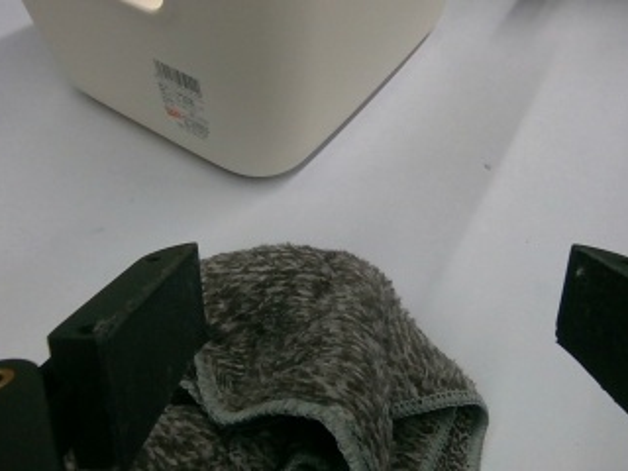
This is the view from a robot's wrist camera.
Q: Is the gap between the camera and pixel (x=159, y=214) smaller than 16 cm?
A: no
